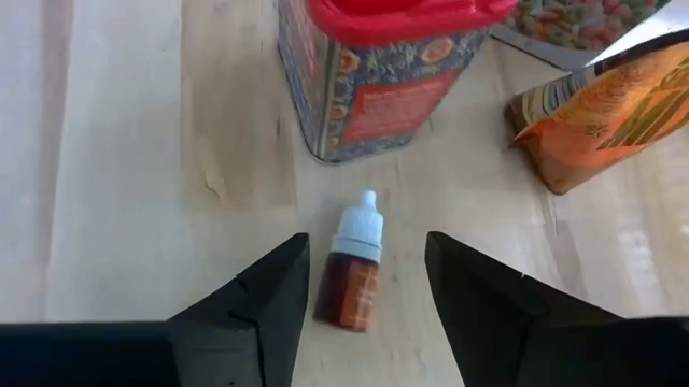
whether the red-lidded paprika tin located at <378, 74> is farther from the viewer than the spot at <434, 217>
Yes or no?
No.
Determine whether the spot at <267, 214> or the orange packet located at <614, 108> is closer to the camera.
orange packet located at <614, 108>
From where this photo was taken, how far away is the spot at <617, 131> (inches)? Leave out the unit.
4.2
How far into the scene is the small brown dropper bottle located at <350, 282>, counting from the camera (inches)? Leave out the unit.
4.4
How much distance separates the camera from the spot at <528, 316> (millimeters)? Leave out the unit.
60
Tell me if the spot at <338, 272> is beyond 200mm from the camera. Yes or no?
No.
